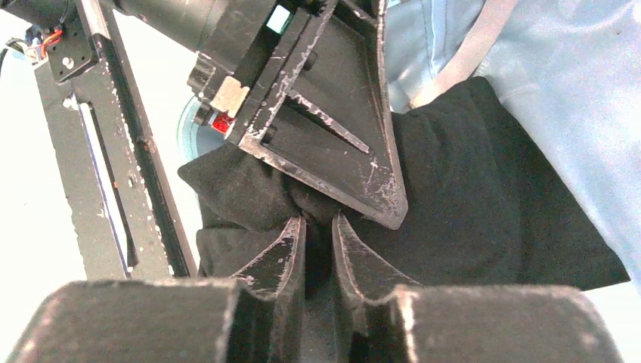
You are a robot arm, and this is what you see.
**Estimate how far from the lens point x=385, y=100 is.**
around 0.132m

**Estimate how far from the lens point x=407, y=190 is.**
around 0.172m

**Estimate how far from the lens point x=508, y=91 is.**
around 0.278m

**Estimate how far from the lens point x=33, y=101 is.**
around 0.459m

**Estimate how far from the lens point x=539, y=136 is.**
around 0.272m

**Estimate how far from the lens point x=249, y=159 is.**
around 0.140m

